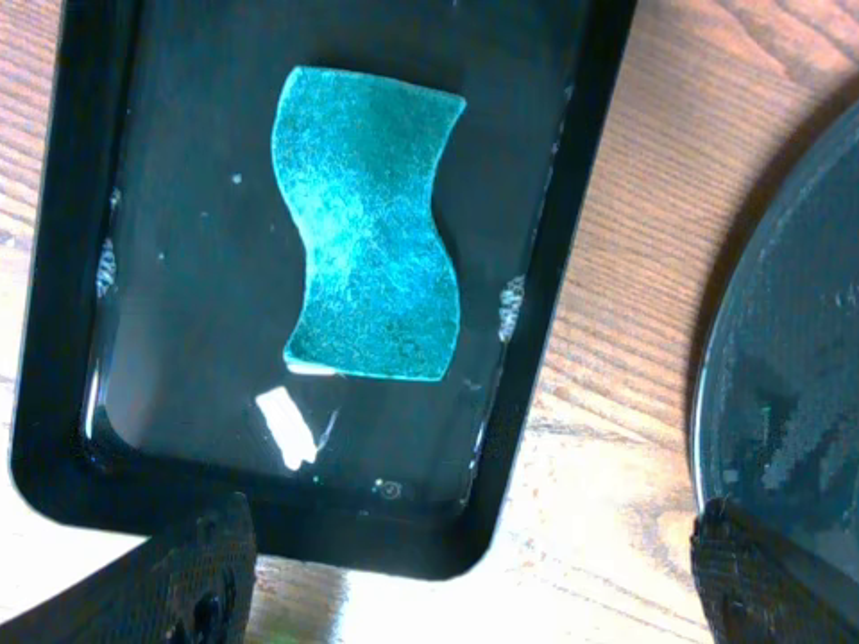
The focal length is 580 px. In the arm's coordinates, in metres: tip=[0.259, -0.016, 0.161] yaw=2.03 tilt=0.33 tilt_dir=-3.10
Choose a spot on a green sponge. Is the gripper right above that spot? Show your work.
Green sponge: at (365, 126)
Spot straight below the gripper: (424, 348)
Gap right in the picture ~ -0.021 m
Gap up in the picture ~ 0.085 m
Picture right, in the arm's axes = (cos(yaw), sin(yaw)) = (cos(2.03), sin(2.03)) = (-0.443, 0.896)
Picture up, in the arm's axes = (-sin(yaw), cos(yaw)) = (-0.896, -0.443)
Move = gap right * picture right + gap up * picture up = -0.021 * (-0.443, 0.896) + 0.085 * (-0.896, -0.443) = (-0.067, -0.056) m
Target = tip + move = (0.259, -0.016) + (-0.067, -0.056) = (0.192, -0.072) m
Length of the move = sqrt((-0.067)**2 + (-0.056)**2) = 0.087 m
Lined up (within 0.02 m)? 0.087 >= 0.02, so no
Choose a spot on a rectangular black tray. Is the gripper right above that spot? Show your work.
Rectangular black tray: at (151, 360)
Spot straight below the gripper: (424, 348)
Gap right in the picture ~ -0.115 m
Gap up in the picture ~ -0.009 m
Picture right, in the arm's axes = (cos(yaw), sin(yaw)) = (cos(2.03), sin(2.03)) = (-0.443, 0.896)
Picture up, in the arm's axes = (-sin(yaw), cos(yaw)) = (-0.896, -0.443)
Move = gap right * picture right + gap up * picture up = -0.115 * (-0.443, 0.896) + (-0.009) * (-0.896, -0.443) = (0.059, -0.099) m
Target = tip + move = (0.259, -0.016) + (0.059, -0.099) = (0.318, -0.115) m
Length of the move = sqrt(0.059**2 + (-0.099)**2) = 0.115 m
Lined up (within 0.02 m)? 0.115 >= 0.02, so no
